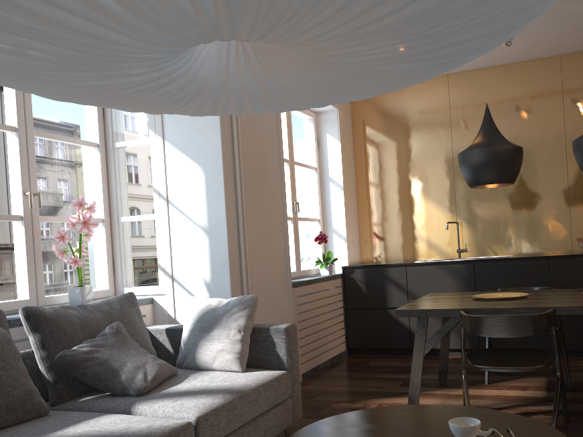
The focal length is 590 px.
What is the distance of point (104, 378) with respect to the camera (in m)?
2.79

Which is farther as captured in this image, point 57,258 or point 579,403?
point 57,258

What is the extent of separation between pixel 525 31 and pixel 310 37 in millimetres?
4562

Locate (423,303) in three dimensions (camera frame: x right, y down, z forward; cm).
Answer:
(85, 55, 378)

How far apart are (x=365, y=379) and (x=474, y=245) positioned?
2.08 meters

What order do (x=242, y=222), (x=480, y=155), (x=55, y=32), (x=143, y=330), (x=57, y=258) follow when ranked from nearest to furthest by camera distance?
(x=55, y=32) → (x=143, y=330) → (x=480, y=155) → (x=242, y=222) → (x=57, y=258)

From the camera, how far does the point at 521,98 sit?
5.86 metres

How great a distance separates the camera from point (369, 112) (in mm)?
6494

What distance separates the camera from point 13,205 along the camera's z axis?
3048 cm

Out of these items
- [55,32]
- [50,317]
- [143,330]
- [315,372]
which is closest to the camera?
[55,32]

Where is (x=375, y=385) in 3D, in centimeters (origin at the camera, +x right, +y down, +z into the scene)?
(64, 128, 445)

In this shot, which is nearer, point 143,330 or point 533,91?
point 143,330

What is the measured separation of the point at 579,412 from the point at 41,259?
3394 millimetres

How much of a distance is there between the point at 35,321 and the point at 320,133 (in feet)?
12.9

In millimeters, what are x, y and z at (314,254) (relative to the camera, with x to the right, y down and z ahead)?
(953, 1478, 24295)

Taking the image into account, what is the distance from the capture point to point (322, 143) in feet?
20.3

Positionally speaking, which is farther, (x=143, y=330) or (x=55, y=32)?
(x=143, y=330)

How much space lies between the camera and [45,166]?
55127mm

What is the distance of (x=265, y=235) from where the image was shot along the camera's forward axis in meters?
4.42

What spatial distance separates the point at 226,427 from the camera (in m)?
2.60

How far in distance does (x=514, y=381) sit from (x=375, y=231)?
2.50m

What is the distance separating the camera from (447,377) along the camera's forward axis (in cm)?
455

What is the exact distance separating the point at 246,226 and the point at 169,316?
2.67 ft
